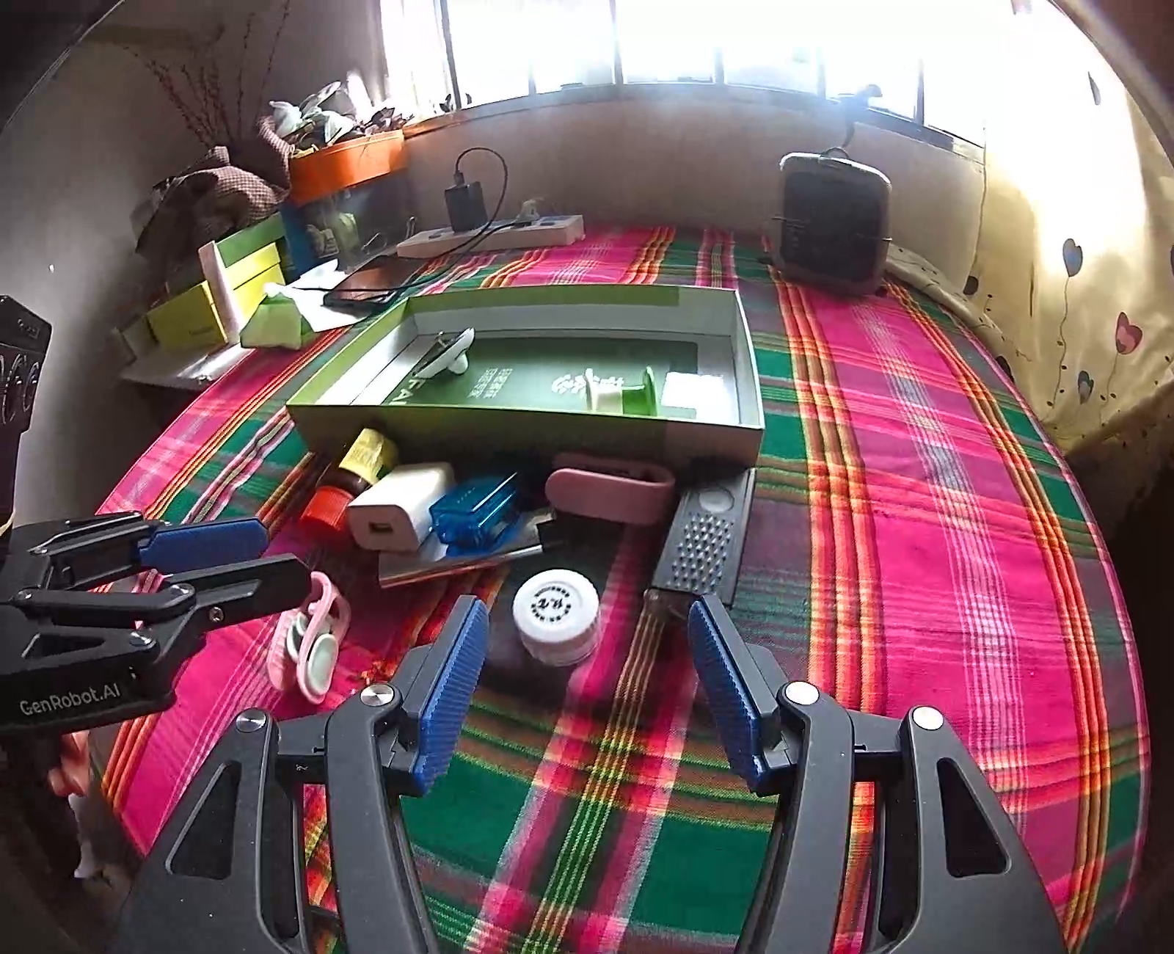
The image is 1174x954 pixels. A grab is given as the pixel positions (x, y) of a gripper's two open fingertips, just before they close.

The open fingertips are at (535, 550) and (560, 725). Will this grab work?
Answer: Yes

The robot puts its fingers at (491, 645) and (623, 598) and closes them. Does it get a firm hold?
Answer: Yes

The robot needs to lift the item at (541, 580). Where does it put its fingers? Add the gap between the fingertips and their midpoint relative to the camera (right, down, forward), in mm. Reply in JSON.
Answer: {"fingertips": [[508, 693], [604, 564]], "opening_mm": 57, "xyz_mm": [-8, 44, 143]}

